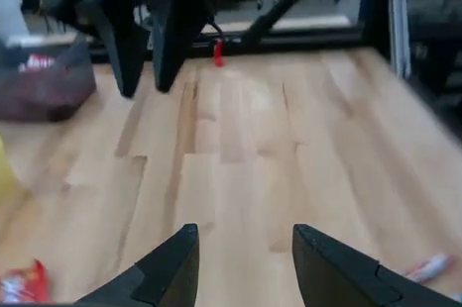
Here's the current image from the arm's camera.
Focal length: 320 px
[request] Determine the axial distance between the fingertips and the red packet located at (20, 287). Measure in inches.
[reply] 4.6 in
[request] How far do I shift left or right to line up with the red packet located at (20, 287) in inches?
[reply] left: 6.7 in
